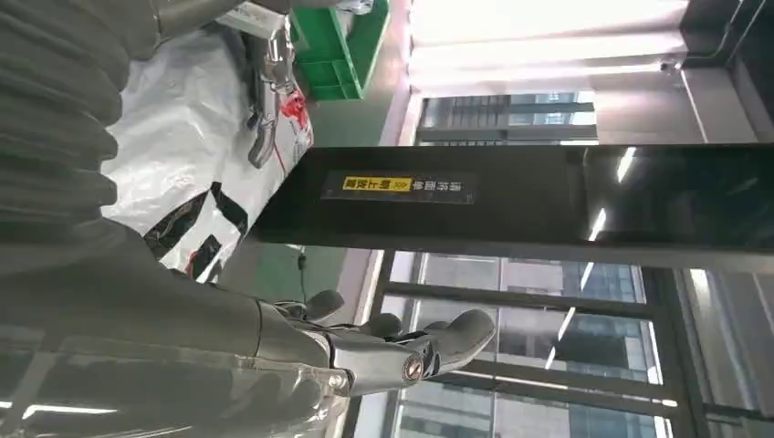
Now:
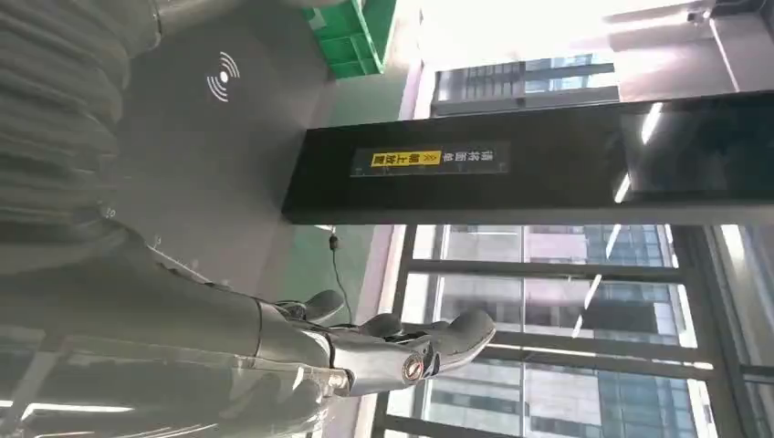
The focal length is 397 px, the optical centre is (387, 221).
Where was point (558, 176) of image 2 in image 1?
[523, 211]
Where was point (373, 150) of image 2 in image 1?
[346, 173]
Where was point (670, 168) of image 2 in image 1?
[629, 210]
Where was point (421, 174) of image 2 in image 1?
[390, 200]
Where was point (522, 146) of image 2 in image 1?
[491, 179]
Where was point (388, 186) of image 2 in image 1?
[358, 210]
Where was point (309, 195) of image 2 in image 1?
[279, 214]
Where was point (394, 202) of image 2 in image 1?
[362, 225]
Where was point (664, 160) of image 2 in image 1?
[625, 201]
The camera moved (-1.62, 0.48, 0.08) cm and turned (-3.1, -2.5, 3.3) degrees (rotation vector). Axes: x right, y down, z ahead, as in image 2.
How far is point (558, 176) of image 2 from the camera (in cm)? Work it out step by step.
In image 1: (523, 211)
Lens distortion: small
Without the rotation = (523, 211) rotated by (3.1, 2.5, -3.3) degrees = (542, 181)
Parallax in x = 542 - 558 = -16 px
Pixels from centre = 542 - 387 = 155 px
Depth = (focal length × move right - pixels from centre × move ahead) / parallax = (397 × (-1.62) - 155 × 0.08) / (-16) = (-643.14 - 12.4) / (-16) = -655.54 / (-16) = 41.0 cm
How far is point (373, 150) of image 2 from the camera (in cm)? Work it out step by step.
In image 1: (346, 173)
Lens distortion: small
Without the rotation = (346, 173) rotated by (3.1, 2.5, -3.3) degrees = (360, 153)
Parallax in x = 360 - 373 = -13 px
Pixels from centre = 360 - 387 = -27 px
Depth = (focal length × move right - pixels from centre × move ahead) / parallax = (397 × (-1.62) - (-27) × 0.08) / (-13) = (-643.14 - (-2.16)) / (-13) = -640.98 / (-13) = 49.3 cm
